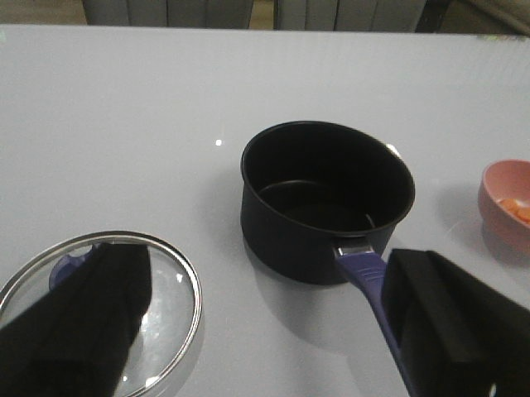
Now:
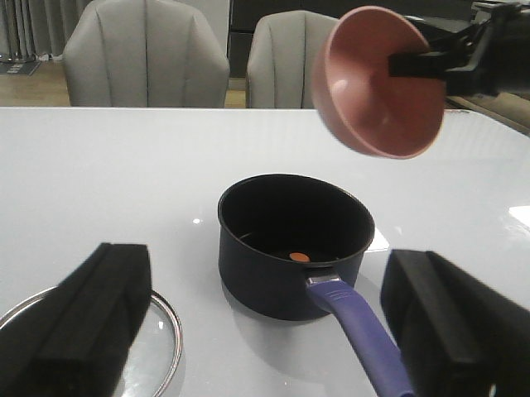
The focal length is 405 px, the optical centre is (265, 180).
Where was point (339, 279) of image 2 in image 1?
[371, 250]
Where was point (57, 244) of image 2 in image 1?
[73, 187]
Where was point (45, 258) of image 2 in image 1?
[61, 203]
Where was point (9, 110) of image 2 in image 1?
[19, 29]
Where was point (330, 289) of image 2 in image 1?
[361, 265]
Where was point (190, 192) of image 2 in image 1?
[211, 131]
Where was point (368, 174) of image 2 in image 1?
[406, 114]
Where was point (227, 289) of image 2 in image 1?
[249, 247]
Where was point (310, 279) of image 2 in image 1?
[340, 249]
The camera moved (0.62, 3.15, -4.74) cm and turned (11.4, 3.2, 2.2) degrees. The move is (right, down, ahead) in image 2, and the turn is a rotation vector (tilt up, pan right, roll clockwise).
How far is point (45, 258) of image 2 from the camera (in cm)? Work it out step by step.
Same point in image 1: (61, 203)
Lens distortion: small
Corrected for the turn = (61, 203) rotated by (-11.4, -3.2, -2.2) degrees = (27, 297)
Parallax in y = 297 - 258 = 39 px
Pixels from centre = 297 - 180 = 117 px
Depth = (focal length * move down - pixels from centre * move ahead) / parallax = (405 * 3.15 - 117 * (-4.74)) / 39 = (1275.75 - (-554.58)) / 39 = 1830.33 / 39 = 46.9 cm
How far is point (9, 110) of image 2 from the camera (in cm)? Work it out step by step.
Same point in image 1: (19, 29)
Lens distortion: small
Corrected for the turn = (19, 29) rotated by (-11.4, -3.2, -2.2) degrees = (-4, 121)
Parallax in x = -4 - 9 = -13 px
Pixels from centre = -4 - 265 = -269 px
Depth = (focal length * move right - pixels from centre * move ahead) / parallax = (405 * 0.62 - (-269) * (-4.74)) / (-13) = (251.1 - 1275.06) / (-13) = -1023.96 / (-13) = 78.8 cm
